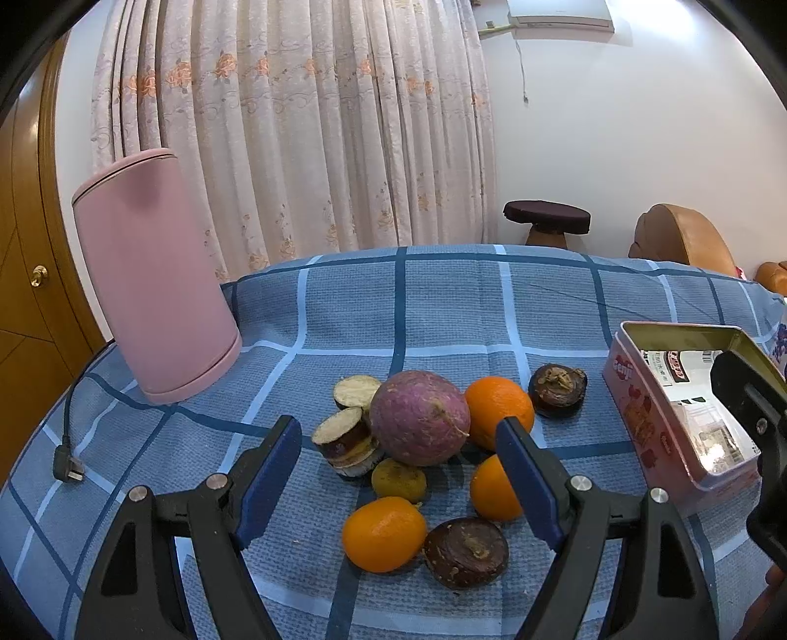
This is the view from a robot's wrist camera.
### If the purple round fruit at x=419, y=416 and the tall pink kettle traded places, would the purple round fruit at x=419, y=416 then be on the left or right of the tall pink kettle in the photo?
left

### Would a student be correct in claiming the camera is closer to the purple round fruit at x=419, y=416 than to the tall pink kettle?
yes

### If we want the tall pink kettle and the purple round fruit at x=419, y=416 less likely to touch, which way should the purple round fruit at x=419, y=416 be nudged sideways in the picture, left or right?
right

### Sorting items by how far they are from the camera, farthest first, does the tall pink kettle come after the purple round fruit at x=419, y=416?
no

